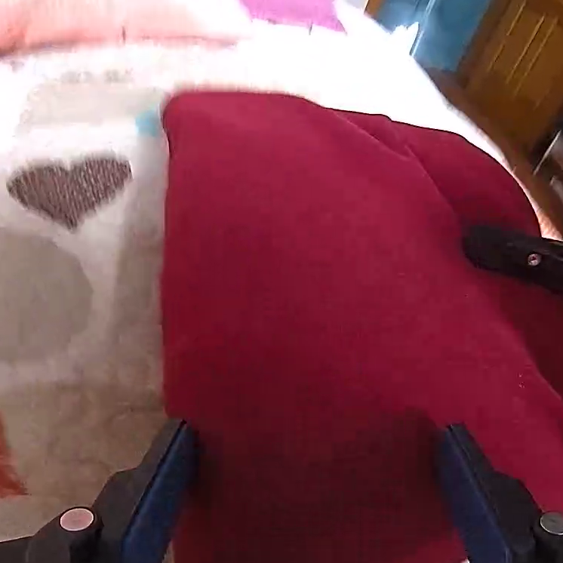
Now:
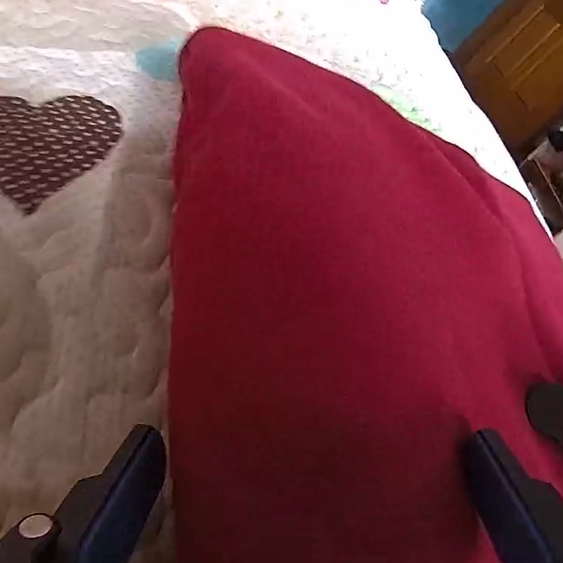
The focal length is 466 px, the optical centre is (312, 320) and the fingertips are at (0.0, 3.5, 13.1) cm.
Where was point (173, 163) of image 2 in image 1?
[167, 194]
